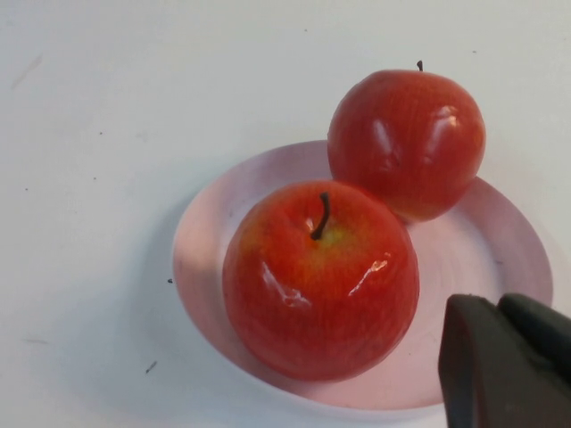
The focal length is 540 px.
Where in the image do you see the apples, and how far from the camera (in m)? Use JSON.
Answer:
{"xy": [357, 232], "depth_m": 0.197}

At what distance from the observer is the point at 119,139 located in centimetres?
37.7

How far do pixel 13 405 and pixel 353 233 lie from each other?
16.1 cm

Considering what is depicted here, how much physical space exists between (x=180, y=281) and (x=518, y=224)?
0.579ft

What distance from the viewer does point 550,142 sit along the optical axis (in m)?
0.367

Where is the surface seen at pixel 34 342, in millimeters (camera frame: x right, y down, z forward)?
(-115, 57, 253)

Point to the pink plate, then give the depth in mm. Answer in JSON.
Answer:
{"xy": [500, 259], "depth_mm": 283}

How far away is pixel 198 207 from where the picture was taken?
29.3 centimetres

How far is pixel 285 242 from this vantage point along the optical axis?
0.638ft

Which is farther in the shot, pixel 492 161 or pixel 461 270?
pixel 492 161

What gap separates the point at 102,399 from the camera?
23.0 centimetres

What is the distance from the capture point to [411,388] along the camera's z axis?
0.758 feet

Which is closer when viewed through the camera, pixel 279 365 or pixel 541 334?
pixel 541 334

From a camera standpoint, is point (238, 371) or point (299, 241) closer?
point (299, 241)

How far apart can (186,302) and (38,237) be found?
0.368ft

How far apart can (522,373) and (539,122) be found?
350 millimetres

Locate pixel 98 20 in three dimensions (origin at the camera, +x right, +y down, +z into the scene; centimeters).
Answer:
(-17.6, -19.4, 52.3)

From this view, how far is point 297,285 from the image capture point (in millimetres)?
188

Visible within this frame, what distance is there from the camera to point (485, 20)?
0.518 m
